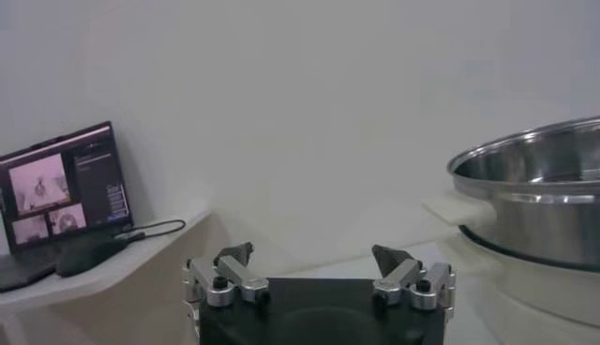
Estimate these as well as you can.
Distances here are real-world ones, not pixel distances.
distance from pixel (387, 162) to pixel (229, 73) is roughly 0.409 meters
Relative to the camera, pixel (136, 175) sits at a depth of 0.762 meters.
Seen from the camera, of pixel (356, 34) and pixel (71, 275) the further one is pixel (356, 34).
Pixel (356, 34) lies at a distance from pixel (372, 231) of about 0.433 meters.
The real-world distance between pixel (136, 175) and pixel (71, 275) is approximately 0.346 meters.
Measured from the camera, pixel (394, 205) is 0.692 meters away.
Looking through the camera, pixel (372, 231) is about 0.705 meters away.
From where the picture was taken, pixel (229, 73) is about 0.700 meters away.
